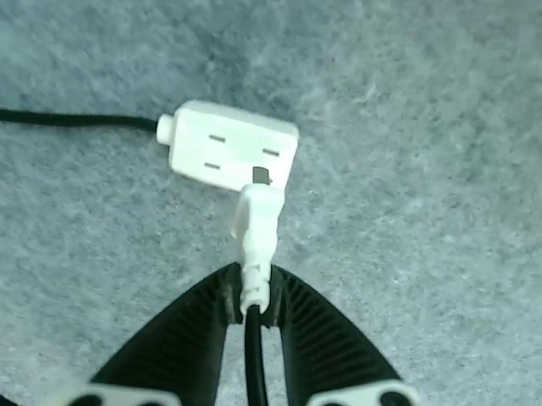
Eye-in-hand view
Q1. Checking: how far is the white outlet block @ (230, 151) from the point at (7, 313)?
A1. roughly 17.1cm

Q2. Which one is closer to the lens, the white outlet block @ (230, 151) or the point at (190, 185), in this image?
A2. the white outlet block @ (230, 151)

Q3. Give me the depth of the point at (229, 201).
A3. roughly 18.0cm

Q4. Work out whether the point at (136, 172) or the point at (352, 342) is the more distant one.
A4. the point at (136, 172)

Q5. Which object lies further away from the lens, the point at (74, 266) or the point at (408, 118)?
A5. the point at (74, 266)

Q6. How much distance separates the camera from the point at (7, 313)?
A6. roughly 21.6cm

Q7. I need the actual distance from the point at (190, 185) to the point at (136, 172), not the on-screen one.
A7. roughly 2.5cm

